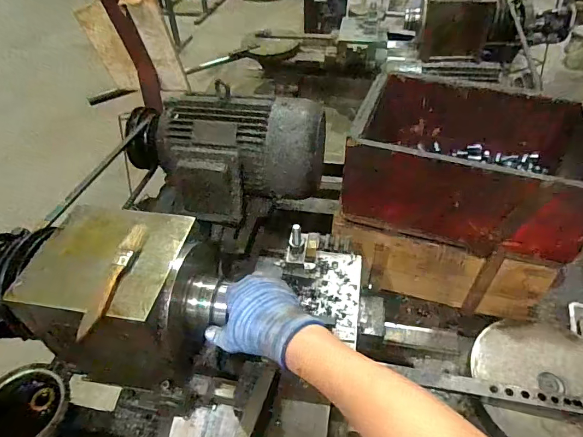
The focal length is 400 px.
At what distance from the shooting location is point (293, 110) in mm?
720

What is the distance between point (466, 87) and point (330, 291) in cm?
44.4

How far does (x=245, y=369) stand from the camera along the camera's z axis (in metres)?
0.537

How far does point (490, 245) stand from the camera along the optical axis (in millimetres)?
616

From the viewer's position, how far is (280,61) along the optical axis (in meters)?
1.369

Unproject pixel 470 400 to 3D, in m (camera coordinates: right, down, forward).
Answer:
(0.235, 0.239, 0.529)

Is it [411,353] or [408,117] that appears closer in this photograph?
[411,353]

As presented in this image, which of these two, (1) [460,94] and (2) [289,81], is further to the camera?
(2) [289,81]

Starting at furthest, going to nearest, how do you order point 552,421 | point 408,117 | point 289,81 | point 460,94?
1. point 289,81
2. point 408,117
3. point 460,94
4. point 552,421

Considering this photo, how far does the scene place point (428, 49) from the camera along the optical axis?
1.207 metres

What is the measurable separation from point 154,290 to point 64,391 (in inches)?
12.57

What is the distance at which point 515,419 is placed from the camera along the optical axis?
1.560ft

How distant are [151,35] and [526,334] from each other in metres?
0.881

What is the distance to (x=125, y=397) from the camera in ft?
2.111

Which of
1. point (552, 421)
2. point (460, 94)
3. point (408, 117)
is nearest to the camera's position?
point (552, 421)

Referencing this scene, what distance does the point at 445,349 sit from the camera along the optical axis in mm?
584

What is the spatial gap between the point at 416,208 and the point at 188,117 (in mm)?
439

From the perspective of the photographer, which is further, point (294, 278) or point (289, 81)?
point (289, 81)

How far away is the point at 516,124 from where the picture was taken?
710 millimetres

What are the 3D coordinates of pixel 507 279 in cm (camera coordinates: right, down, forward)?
(35.1, 9.9, 65.4)

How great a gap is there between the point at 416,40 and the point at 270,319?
44.99 inches

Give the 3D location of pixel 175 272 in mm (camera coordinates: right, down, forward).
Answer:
(-135, 63, 470)

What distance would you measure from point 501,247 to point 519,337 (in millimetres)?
133
